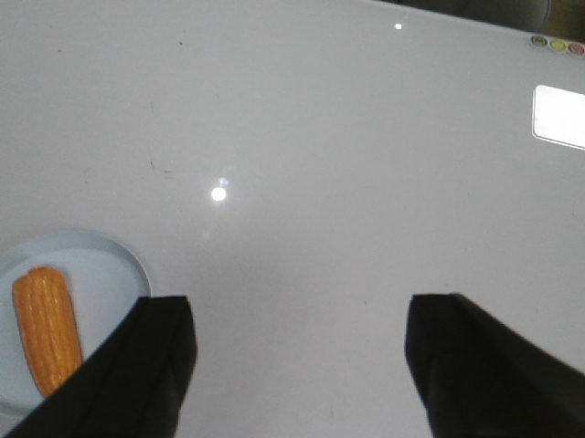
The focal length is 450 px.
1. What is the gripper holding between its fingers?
nothing
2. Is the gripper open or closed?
open
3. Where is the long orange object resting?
It is on the round, light-coloured plate.
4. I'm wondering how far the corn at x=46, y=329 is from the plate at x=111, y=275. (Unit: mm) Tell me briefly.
Around 83mm.
